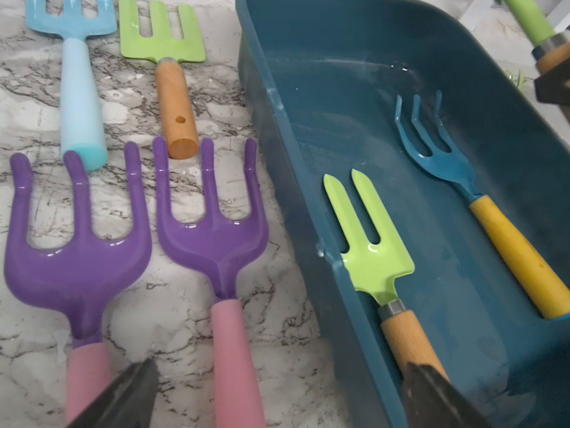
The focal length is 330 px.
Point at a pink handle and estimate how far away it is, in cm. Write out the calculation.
Location: (236, 388)
Edges: (214, 390), (258, 387)
Span in pixels = √((258 - 214)² + (390 - 387)²) = 44 px
Physical span ≈ 2.1 cm
Depth = focal length · physical span / span in pixels = 330 · 2.1 / 44 = 15.8 cm
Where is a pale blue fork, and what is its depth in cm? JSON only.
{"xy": [81, 114], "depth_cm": 20.4}
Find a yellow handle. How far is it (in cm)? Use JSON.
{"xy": [556, 302], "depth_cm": 23.4}
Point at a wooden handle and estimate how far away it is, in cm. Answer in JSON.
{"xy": [178, 122], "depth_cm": 22.7}
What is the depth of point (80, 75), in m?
0.222
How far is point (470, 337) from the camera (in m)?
0.225
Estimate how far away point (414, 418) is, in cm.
8.3
